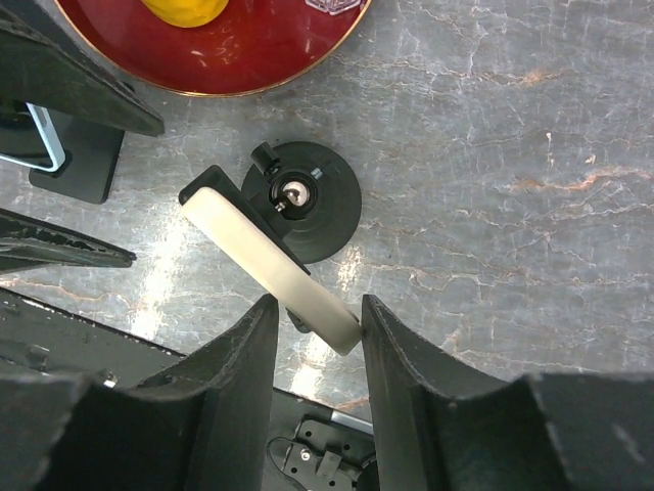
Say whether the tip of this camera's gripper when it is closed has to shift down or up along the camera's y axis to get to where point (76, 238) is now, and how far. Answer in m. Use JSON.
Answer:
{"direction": "up", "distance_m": 0.023}

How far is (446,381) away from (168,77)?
0.376 m

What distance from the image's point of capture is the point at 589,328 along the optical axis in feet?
1.299

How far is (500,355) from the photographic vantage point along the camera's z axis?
396 millimetres

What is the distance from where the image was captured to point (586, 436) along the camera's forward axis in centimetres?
3.2

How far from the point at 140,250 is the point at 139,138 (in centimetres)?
10.4

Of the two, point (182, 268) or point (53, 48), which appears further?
point (182, 268)

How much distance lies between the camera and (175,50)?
0.361 m

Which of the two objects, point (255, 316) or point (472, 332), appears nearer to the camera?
point (255, 316)

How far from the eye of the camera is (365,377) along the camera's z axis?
15.49 inches

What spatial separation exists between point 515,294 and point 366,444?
208mm

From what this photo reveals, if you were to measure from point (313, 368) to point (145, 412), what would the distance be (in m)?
0.362

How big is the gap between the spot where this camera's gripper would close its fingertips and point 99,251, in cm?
8.6

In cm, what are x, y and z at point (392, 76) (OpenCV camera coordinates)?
(6.3, -15.9, 37.1)

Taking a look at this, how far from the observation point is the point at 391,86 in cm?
37.2

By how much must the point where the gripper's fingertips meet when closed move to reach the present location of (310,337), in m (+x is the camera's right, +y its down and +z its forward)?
(-0.013, 0.067, 0.240)

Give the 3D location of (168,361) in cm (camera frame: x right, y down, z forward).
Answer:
(-15.2, 11.2, 38.6)

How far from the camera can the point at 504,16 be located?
14.55 inches

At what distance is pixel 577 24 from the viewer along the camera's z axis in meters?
0.372

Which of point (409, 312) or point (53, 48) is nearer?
point (53, 48)

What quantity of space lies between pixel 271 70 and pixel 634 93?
34.5 cm

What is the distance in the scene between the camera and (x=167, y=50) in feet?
1.183

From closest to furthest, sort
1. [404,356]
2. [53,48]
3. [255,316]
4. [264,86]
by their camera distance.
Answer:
[404,356] < [255,316] < [53,48] < [264,86]

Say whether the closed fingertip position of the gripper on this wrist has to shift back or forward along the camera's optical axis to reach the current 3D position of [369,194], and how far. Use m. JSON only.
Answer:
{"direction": "forward", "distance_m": 0.231}

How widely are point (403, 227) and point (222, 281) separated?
0.593 ft

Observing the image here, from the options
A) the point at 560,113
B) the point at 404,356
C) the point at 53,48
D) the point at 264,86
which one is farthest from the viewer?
the point at 560,113

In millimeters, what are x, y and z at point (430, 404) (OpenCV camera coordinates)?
(14, 21, 54)
